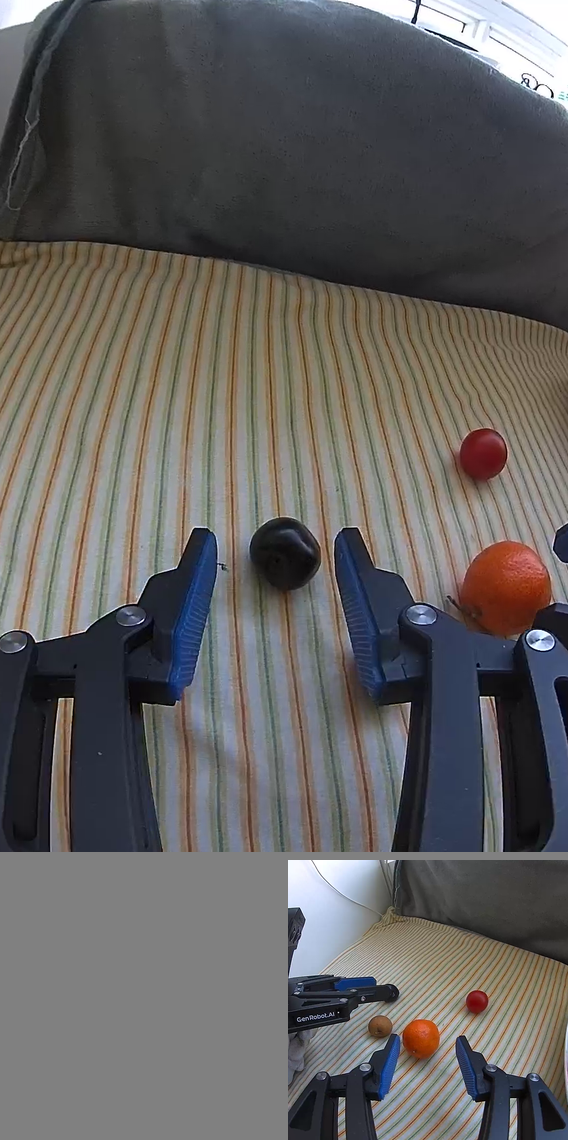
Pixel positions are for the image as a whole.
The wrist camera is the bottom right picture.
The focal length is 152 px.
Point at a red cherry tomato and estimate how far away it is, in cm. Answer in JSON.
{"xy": [476, 1001], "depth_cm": 15.5}
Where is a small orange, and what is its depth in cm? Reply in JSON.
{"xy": [421, 1038], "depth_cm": 12.6}
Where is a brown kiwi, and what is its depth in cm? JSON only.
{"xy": [380, 1026], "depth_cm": 15.9}
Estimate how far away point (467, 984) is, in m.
0.194
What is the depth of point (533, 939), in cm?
18.8
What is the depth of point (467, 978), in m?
0.200
